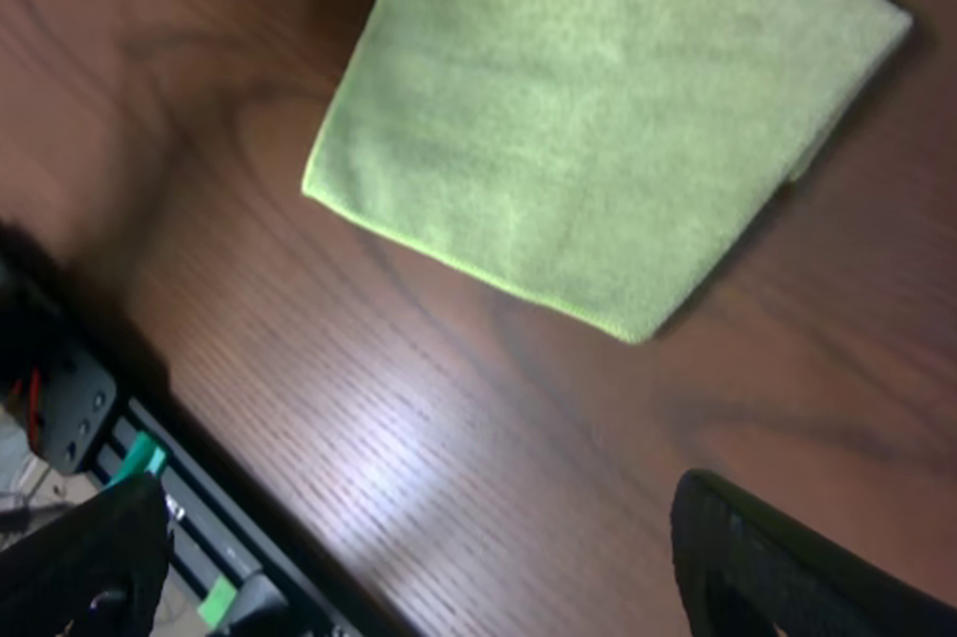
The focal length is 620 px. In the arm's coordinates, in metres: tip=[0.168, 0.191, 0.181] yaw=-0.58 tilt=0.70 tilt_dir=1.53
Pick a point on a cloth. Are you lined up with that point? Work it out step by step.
Cloth: at (588, 99)
Spot straight below the gripper: (587, 435)
Error right in the image ≈ 0.009 m
Error up in the image ≈ 0.149 m
Image right, in the arm's axes = (cos(yaw), sin(yaw)) = (cos(-0.58), sin(-0.58)) = (0.836, -0.548)
Image up, in the arm's axes = (-sin(yaw), cos(yaw)) = (0.548, 0.836)
Move = error right · image right + error up · image up = 0.009 · (0.836, -0.548) + 0.149 · (0.548, 0.836) = (0.089, 0.120) m
Goal = tip + move = (0.168, 0.191) + (0.089, 0.120) = (0.257, 0.311) m
Distance to move = √(0.089² + 0.120²) = 0.149 m
Lined up (within 0.02 m)? 0.149 ≥ 0.02, so no
